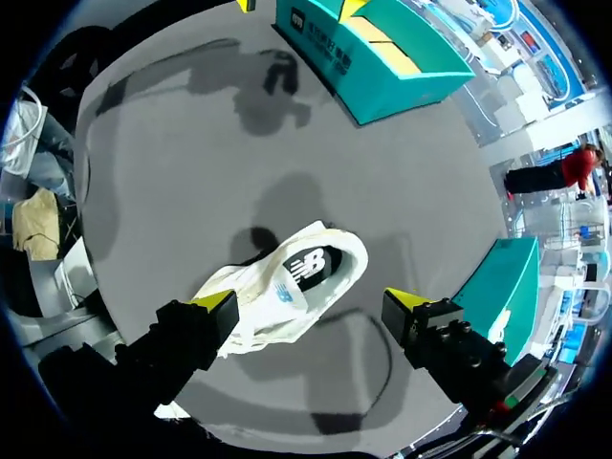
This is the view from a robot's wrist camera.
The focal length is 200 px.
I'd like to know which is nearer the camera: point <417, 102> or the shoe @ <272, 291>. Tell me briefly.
the shoe @ <272, 291>
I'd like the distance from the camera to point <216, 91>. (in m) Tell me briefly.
It's about 0.295 metres away.
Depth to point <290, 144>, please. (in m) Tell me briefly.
Roughly 0.309 metres.
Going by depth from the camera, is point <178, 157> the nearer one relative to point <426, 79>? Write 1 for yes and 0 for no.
0
